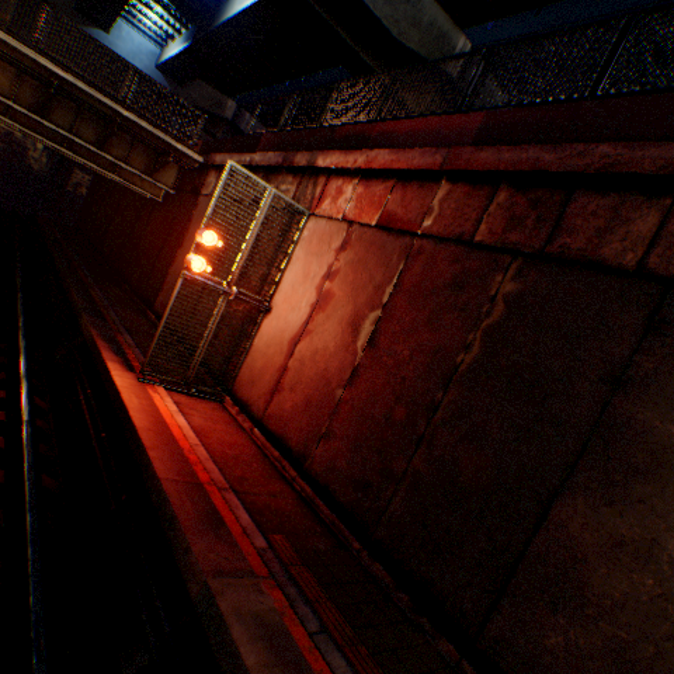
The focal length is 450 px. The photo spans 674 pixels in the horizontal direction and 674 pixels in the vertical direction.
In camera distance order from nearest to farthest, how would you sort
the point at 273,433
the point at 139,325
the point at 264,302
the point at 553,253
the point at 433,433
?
the point at 553,253 → the point at 433,433 → the point at 273,433 → the point at 264,302 → the point at 139,325

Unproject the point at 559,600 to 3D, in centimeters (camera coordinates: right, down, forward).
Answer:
(233, 275, 435)

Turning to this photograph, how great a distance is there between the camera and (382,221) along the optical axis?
8664 millimetres

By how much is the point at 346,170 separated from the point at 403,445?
631 cm

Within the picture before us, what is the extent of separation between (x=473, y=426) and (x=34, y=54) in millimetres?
16860

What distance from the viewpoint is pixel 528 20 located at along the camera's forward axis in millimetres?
19500

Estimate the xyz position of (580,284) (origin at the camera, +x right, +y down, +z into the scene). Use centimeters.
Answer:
(295, -62, 539)

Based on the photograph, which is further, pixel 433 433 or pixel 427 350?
pixel 427 350

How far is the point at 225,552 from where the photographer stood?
16.6 ft

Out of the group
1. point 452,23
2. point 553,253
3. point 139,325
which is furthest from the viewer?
point 452,23

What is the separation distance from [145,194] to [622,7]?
63.1 ft

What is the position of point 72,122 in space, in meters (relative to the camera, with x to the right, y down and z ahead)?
(-9.35, -7.50, 17.19)

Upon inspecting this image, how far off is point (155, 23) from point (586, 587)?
39.9 meters

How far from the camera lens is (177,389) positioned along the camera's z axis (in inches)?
396

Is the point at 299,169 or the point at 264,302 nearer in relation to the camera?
the point at 264,302

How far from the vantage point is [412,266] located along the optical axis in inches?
303

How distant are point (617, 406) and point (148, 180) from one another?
19.0 m

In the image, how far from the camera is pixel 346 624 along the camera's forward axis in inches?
184

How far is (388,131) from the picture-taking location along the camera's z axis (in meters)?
9.87

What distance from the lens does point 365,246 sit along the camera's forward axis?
885 centimetres

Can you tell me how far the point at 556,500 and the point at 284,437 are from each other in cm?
539

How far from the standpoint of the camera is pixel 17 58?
47.9ft
